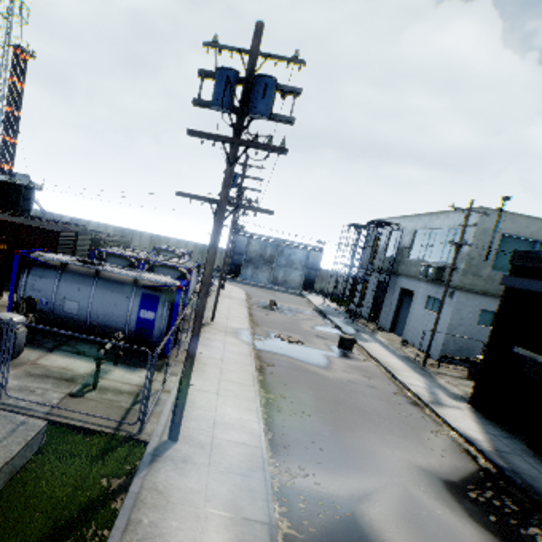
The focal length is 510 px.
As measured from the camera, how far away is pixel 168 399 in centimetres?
1529

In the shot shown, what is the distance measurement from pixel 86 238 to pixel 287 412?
2305 cm

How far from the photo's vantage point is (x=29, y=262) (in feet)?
64.6

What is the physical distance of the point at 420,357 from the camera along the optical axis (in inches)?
1379

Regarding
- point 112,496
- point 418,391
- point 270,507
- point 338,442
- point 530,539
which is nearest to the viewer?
point 112,496

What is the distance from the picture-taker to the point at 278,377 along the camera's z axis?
72.4 ft

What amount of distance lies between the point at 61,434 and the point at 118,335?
561 cm

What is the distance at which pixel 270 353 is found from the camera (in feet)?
87.2

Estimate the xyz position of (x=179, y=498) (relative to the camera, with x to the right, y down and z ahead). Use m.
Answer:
(-1.85, 4.60, 9.74)

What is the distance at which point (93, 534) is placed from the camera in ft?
26.2

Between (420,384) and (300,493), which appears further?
(420,384)

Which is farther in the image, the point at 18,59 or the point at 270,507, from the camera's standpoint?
the point at 18,59

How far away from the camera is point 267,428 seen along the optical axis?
15475 millimetres

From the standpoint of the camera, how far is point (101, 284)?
19788 millimetres

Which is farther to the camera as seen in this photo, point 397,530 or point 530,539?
point 530,539

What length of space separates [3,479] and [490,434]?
17800 mm

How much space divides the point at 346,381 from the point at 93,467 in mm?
16047

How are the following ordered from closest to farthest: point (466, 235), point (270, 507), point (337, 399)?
point (270, 507), point (337, 399), point (466, 235)

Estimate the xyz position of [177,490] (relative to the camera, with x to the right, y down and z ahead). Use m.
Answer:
(-1.94, 4.57, 10.04)

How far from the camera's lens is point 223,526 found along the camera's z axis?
917 cm

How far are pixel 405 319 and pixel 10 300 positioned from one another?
3170cm

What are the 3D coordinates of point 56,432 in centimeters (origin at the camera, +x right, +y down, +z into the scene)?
(-515, 389, 1132)

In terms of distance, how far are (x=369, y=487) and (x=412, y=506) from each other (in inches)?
42.3
